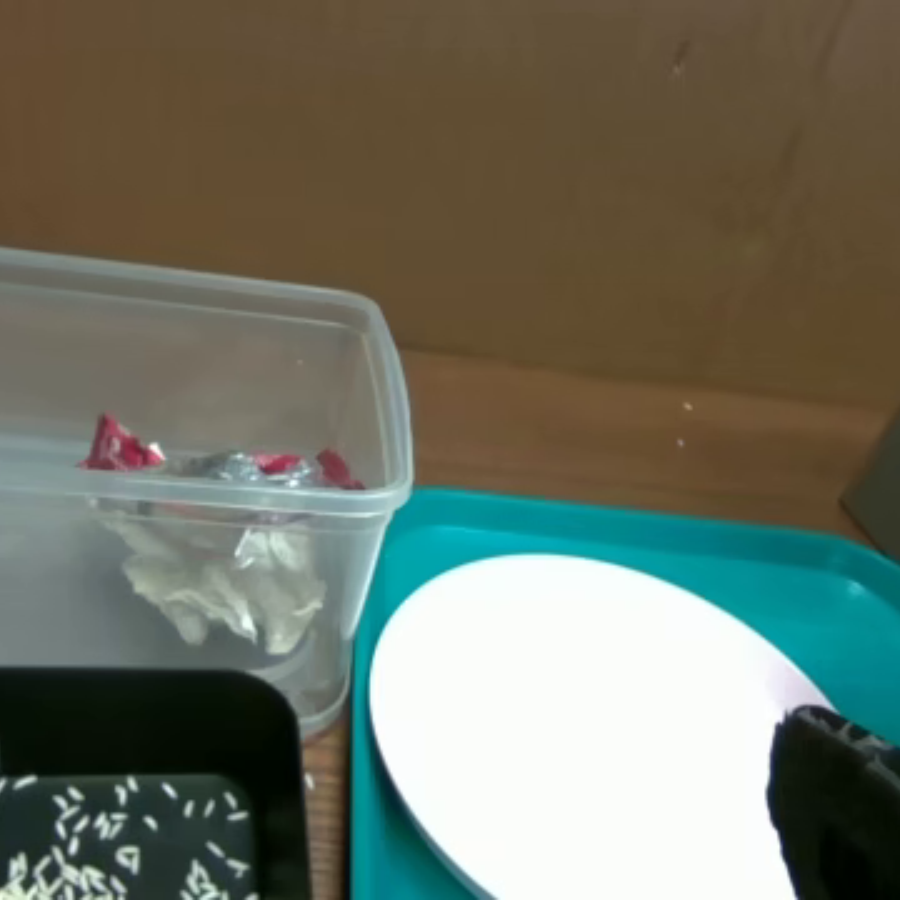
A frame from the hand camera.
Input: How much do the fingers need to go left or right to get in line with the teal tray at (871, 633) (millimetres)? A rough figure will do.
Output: 244 millimetres to the right
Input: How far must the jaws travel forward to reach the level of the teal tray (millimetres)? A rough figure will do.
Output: 254 millimetres
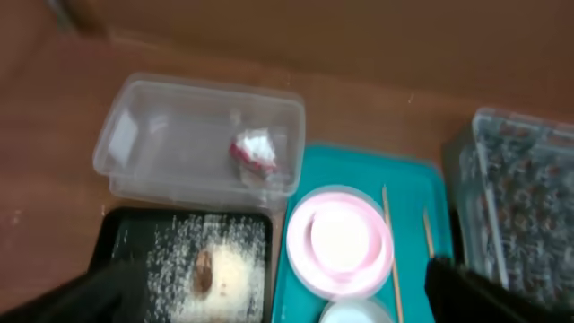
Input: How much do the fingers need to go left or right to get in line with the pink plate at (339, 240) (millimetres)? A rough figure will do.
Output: 90 millimetres to the right
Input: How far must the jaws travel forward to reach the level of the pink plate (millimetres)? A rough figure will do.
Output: 326 millimetres
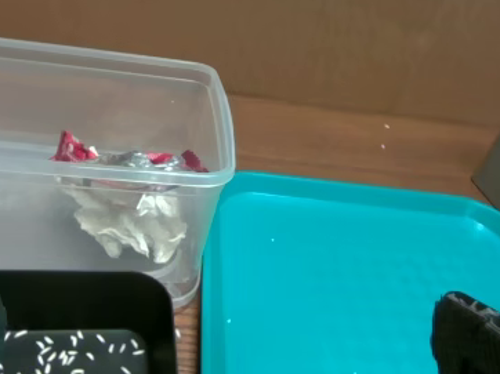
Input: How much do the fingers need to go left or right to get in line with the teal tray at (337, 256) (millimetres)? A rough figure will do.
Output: 96 millimetres to the right
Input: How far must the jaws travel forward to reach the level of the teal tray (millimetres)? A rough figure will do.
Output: 222 millimetres
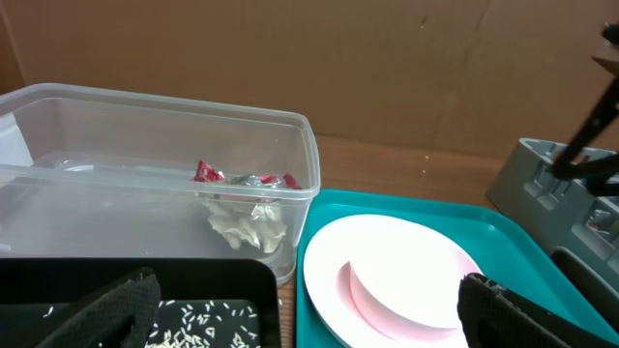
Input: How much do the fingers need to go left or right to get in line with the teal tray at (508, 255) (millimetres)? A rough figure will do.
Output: 247 millimetres to the right
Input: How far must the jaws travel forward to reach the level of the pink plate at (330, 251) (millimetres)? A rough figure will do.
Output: 175 millimetres
